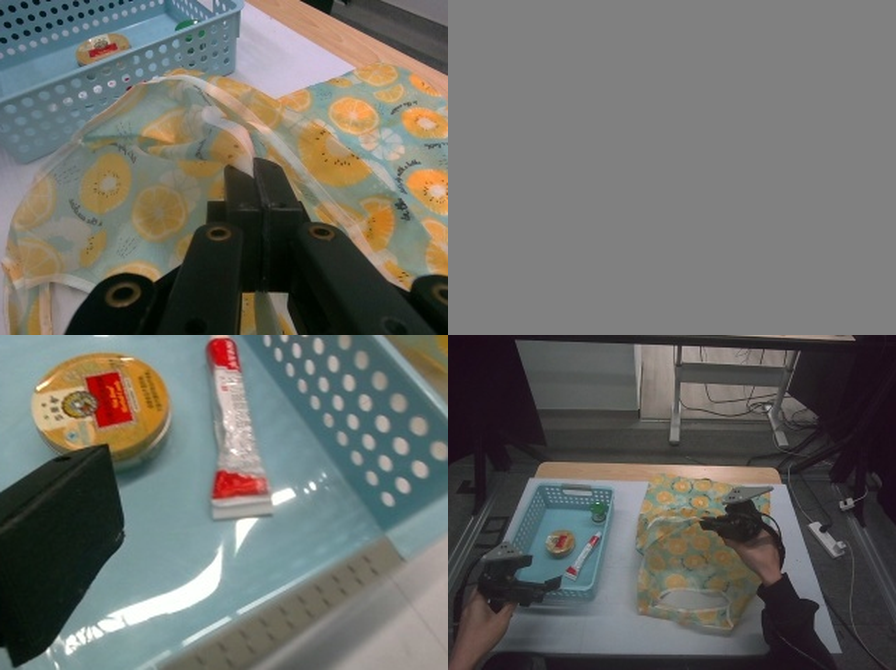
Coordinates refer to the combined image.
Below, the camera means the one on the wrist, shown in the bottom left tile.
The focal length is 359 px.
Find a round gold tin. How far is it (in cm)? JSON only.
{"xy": [99, 406], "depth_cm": 18.9}
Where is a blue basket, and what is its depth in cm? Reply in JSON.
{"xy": [418, 459], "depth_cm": 16.9}
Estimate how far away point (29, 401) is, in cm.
21.1
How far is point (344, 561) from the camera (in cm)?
11.2
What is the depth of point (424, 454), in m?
0.17
